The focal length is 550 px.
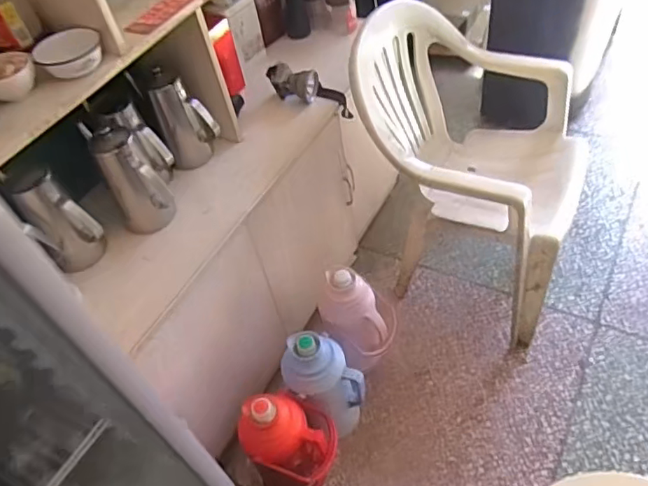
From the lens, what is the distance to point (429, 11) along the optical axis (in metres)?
1.415

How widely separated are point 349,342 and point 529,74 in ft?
2.816

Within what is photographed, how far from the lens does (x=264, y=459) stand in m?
1.129

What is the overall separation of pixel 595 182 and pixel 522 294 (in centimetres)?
73.2

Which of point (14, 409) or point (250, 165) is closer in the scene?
point (14, 409)

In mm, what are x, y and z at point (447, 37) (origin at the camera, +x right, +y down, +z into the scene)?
(326, -541, 1465)

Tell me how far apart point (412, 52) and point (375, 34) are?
171mm

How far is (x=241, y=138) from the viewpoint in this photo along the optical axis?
1.385 metres

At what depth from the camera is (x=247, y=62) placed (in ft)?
5.063

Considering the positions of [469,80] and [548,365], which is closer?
[548,365]

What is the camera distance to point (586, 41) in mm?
2010

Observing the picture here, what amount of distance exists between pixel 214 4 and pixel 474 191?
78.6 centimetres

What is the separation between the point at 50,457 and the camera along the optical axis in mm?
819

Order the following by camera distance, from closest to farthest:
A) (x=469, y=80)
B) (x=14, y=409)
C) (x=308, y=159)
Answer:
(x=14, y=409)
(x=308, y=159)
(x=469, y=80)

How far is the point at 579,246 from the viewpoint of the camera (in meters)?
1.720

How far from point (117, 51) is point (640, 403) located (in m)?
1.428

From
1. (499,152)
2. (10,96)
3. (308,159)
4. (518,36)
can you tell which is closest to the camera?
(10,96)

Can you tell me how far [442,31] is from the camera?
144.6cm

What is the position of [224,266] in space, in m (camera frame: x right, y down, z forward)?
(-0.207, 0.051, 1.168)

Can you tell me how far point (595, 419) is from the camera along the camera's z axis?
4.446 ft

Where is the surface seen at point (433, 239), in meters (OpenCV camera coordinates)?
(0.351, -0.010, 1.759)

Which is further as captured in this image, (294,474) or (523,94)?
(523,94)

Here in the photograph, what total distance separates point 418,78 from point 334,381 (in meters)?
0.815
